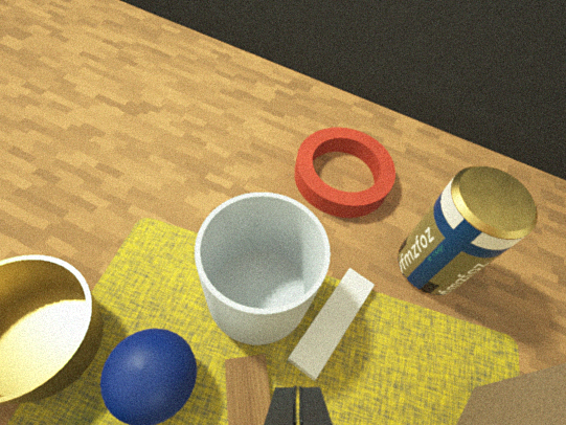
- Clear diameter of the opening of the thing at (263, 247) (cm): 8.8 cm
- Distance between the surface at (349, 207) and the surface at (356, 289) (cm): 8.4 cm
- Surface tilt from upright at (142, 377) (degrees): 79 deg
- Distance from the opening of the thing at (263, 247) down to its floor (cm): 9.0 cm
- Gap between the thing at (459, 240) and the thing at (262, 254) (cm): 9.3 cm
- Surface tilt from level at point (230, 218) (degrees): 89 deg
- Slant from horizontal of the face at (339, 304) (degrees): 0 deg
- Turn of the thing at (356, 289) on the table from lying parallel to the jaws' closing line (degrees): 55 deg
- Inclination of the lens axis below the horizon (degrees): 57 deg
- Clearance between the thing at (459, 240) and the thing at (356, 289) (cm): 3.6 cm
